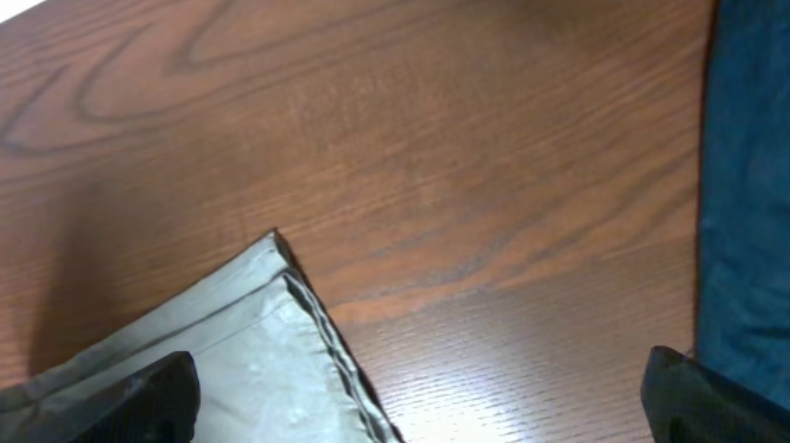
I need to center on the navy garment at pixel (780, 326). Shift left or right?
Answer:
right
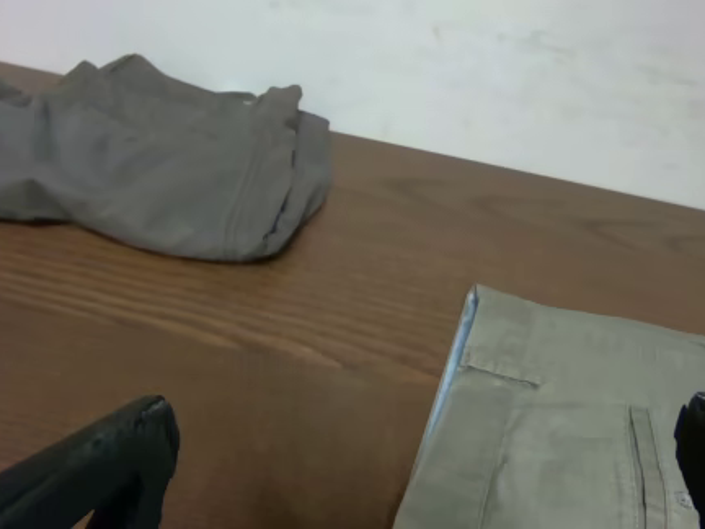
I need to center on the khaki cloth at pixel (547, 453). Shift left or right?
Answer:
right
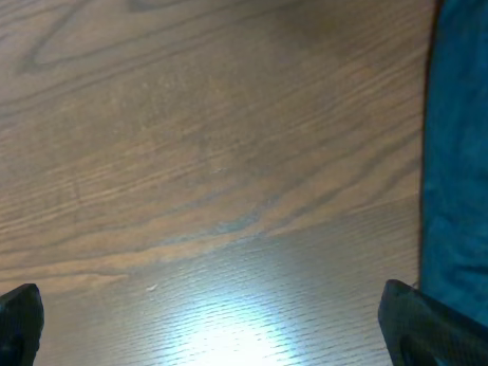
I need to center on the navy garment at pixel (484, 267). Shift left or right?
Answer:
right
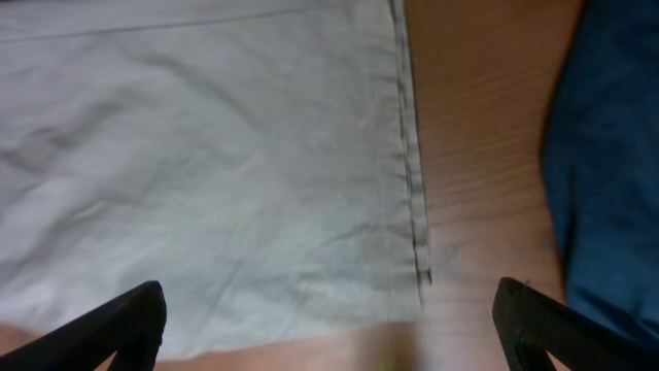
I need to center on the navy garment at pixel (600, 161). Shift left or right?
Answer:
right
